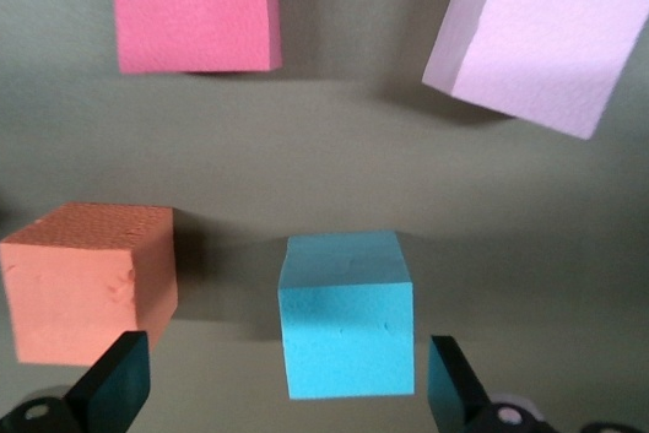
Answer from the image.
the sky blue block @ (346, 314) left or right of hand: right
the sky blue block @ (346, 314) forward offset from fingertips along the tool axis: 0.046 metres
